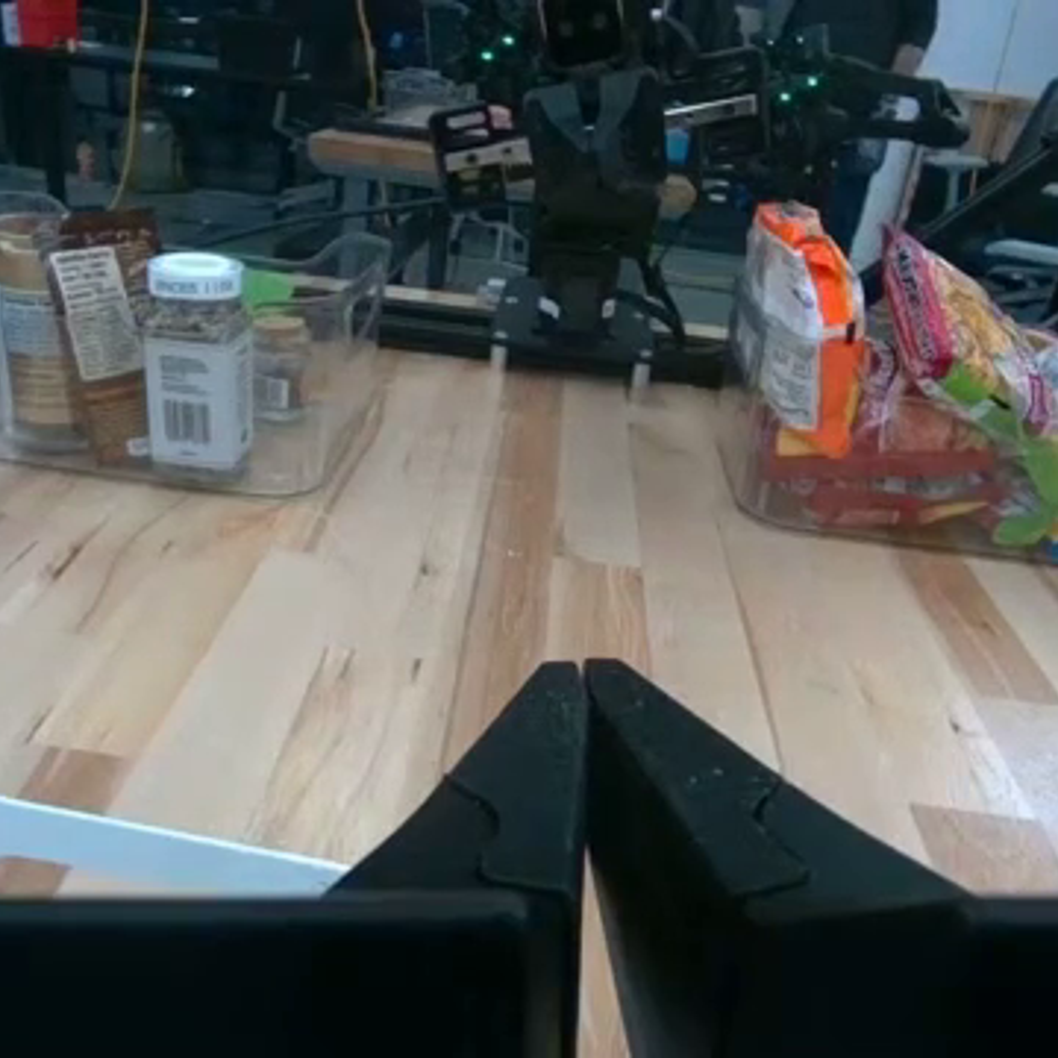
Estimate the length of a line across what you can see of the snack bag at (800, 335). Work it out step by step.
Real size ≈ 12.7 cm
Edge pixels: (800, 207), (800, 451)
Apparent size = 451 - 207 = 244 px
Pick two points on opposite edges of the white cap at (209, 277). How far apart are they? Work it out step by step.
Real size ≈ 4.1 cm
Edge pixels: (151, 277), (242, 277)
Apparent size = 242 - 151 = 91 px
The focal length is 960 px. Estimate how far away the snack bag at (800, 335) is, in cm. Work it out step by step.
Depth = focal length · real size / apparent size = 960 · 12.7 / 244 = 50.0 cm
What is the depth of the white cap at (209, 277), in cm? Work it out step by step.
Depth = focal length · real size / apparent size = 960 · 4.1 / 91 = 43.3 cm
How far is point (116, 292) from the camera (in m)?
0.478
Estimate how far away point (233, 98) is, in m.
4.251
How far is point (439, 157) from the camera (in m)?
0.523
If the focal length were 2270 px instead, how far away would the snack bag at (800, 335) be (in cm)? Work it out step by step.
Depth = focal length · real size / apparent size = 2270 · 12.7 / 244 = 118.2 cm
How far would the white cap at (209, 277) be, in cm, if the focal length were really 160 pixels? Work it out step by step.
Depth = focal length · real size / apparent size = 160 · 4.1 / 91 = 7.2 cm
